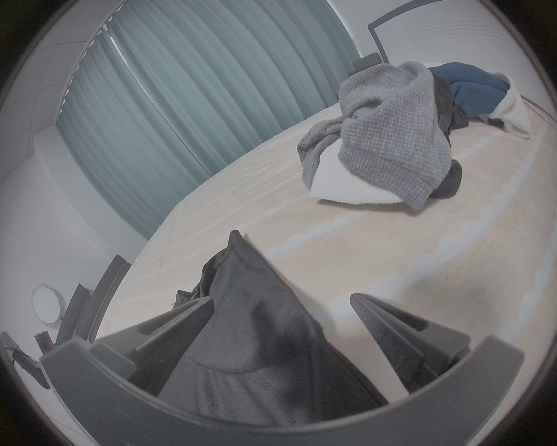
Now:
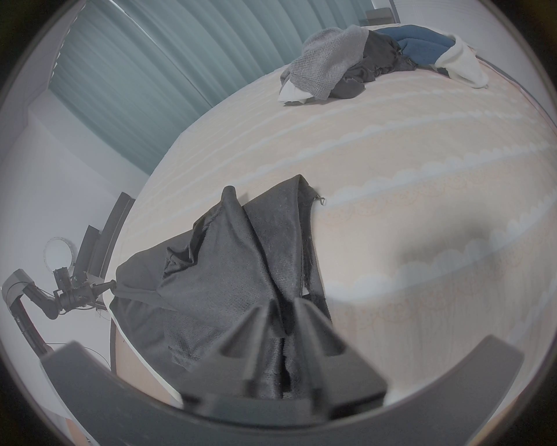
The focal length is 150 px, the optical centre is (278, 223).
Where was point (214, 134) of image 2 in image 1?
[204, 231]
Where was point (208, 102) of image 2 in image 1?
[207, 171]
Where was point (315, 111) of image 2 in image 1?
[409, 238]
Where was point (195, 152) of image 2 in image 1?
[179, 255]
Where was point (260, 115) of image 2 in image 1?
[276, 218]
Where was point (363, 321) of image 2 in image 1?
out of view
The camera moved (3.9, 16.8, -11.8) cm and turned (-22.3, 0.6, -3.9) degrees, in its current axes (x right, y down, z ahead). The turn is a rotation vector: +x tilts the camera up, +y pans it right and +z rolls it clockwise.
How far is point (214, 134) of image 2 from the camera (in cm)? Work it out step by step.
Same point in image 1: (204, 231)
Lens distortion: too large to triangulate
Depth by eye ≈ 41.7 cm
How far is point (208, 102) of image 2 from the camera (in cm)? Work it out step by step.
Same point in image 1: (207, 171)
Lens distortion: too large to triangulate
Depth by eye ≈ 114.0 cm
